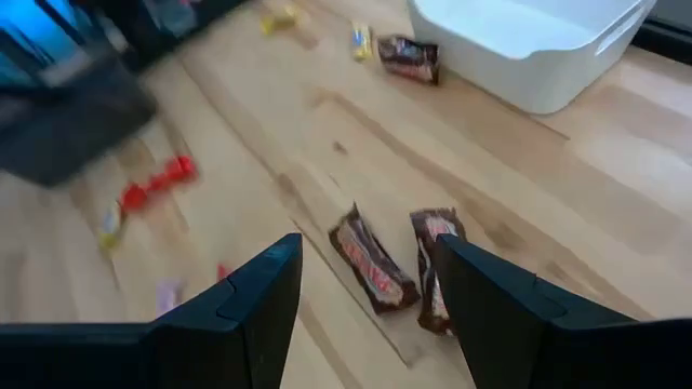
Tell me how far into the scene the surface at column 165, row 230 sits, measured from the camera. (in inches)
14.4
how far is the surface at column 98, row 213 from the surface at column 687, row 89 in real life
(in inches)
23.7
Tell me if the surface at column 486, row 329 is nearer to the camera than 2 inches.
no
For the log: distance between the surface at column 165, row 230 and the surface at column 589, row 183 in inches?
15.6
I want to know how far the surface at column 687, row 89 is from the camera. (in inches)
11.7
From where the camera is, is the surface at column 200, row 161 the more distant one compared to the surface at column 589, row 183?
yes
